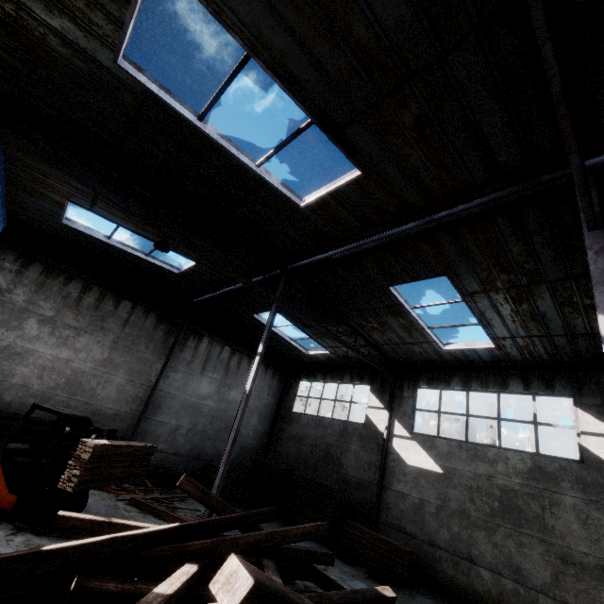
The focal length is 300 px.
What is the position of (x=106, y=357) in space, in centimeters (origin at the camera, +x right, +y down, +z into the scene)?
(-889, 251, 1370)

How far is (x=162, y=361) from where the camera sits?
1533cm

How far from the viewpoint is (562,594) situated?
8.30m

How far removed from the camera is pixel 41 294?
40.9 ft

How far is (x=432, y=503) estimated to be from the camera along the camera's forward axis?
1140 cm

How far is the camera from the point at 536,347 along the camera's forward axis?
1025 cm

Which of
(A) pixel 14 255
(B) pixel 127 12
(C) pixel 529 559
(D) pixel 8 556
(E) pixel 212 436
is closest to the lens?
(D) pixel 8 556

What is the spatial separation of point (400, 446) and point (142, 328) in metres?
13.3

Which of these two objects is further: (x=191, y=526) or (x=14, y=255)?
(x=14, y=255)

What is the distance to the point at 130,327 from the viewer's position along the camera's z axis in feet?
47.8

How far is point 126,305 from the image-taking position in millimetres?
14586

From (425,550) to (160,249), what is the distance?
44.5 feet

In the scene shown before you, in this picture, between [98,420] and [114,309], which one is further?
[114,309]

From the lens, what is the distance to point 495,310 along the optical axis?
9.35 m

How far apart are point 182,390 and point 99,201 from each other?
33.2 ft

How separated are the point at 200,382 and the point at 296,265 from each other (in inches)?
385

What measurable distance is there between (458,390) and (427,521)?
505 centimetres

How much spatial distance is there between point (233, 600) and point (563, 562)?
11.6 meters

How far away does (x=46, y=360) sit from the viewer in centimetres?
1230

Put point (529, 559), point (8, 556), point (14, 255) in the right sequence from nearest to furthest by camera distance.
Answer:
point (8, 556) → point (529, 559) → point (14, 255)

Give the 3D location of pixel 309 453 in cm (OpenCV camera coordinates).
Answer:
(39, 824, 1644)

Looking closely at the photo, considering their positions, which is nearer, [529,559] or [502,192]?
[502,192]

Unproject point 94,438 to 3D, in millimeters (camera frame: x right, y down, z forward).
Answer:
(-5289, 3482, 7711)
